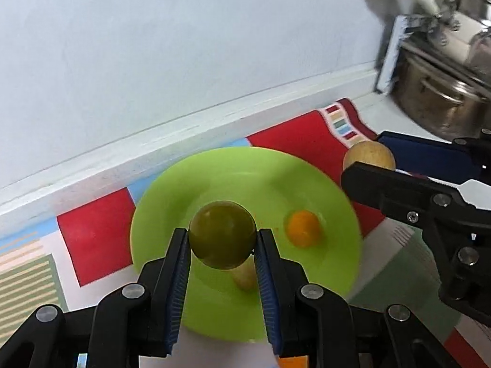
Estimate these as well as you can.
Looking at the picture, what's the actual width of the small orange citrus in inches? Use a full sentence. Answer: The real-world width of the small orange citrus is close to 1.3 inches.
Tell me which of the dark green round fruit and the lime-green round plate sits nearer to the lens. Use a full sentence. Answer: Looking at the dark green round fruit and the lime-green round plate, what sits nearer the lens is the dark green round fruit.
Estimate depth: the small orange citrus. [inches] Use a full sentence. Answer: The distance from the camera to the small orange citrus is 9.8 inches.
